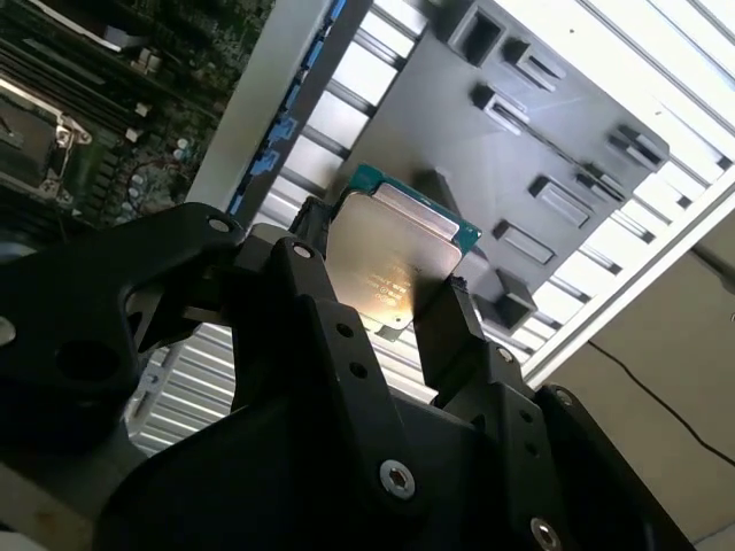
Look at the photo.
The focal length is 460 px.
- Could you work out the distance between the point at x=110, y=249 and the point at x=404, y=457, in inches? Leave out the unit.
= 2.5
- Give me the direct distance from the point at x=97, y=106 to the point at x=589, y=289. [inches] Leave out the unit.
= 17.6
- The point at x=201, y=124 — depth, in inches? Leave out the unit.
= 13.1
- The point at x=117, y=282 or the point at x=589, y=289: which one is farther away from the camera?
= point at x=589, y=289
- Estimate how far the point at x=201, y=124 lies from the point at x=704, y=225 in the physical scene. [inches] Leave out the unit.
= 17.2
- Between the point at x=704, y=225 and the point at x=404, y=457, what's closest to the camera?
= point at x=404, y=457
